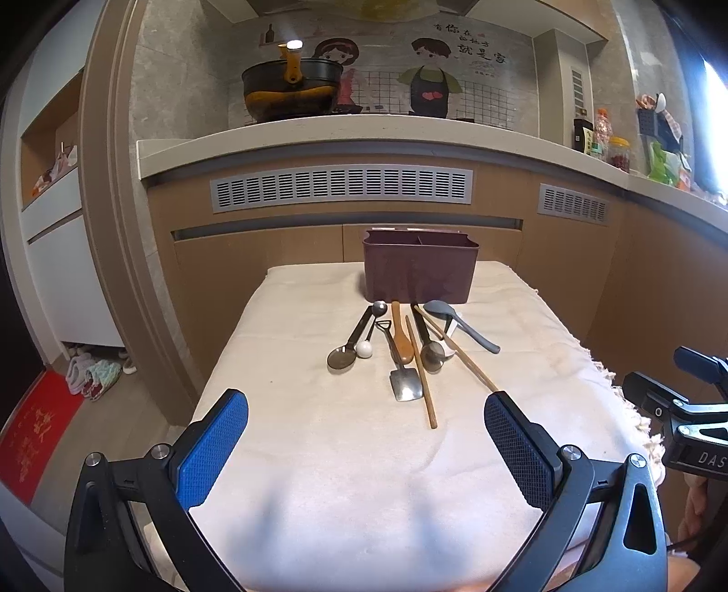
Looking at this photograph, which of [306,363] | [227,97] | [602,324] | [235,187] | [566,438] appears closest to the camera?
[566,438]

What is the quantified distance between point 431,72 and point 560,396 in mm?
1212

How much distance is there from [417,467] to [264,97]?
2.801 ft

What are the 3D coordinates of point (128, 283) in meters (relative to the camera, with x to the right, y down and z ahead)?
(-0.568, -0.058, 0.493)

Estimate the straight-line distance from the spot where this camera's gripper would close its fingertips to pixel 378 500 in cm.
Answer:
13.6

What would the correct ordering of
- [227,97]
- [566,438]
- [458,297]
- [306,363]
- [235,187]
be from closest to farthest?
[566,438], [306,363], [458,297], [235,187], [227,97]

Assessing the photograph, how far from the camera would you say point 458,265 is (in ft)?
1.402

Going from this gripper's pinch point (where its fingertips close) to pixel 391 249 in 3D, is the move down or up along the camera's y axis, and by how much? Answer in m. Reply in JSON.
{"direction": "up", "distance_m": 0.123}

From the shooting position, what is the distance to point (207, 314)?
2.268ft

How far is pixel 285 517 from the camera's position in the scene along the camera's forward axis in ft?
0.562

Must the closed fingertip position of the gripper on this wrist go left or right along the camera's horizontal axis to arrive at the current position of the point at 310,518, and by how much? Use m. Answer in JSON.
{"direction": "left", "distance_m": 0.043}

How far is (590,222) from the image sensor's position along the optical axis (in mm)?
589

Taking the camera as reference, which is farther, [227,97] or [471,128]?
[227,97]

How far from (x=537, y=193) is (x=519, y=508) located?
0.671 metres

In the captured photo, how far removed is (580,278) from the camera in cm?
67.4

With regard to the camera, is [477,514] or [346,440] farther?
[346,440]

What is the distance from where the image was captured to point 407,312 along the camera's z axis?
446 millimetres

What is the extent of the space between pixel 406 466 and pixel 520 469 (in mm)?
169

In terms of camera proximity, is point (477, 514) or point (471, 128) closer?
point (477, 514)

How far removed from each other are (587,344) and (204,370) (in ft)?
4.442

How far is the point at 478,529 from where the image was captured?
6.14 inches

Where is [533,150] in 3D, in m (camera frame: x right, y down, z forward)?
(0.388, -0.362, 0.485)

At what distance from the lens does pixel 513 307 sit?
44.4cm

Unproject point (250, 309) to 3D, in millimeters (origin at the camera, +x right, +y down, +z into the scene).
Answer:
(-200, 3, 460)

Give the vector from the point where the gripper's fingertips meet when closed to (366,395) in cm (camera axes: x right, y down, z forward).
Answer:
(0.1, 6.0, 16.5)

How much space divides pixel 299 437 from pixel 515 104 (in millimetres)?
1420

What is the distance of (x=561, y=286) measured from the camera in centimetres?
68.8
